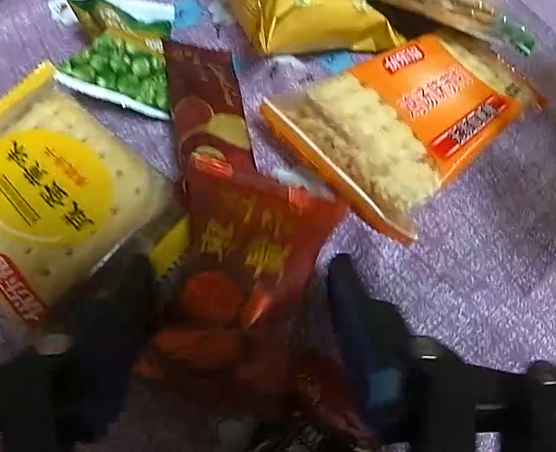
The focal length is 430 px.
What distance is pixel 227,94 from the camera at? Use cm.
Close to 15.7 cm.
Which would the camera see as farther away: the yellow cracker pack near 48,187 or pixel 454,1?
Pixel 454,1 lies farther out.
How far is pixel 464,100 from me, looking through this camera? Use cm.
Its depth is about 15.4 cm.
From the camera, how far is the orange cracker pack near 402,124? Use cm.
The orange cracker pack near 402,124 sits about 14.2 cm away.
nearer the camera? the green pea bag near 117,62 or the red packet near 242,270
The red packet is closest.
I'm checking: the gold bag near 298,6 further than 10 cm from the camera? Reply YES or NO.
YES
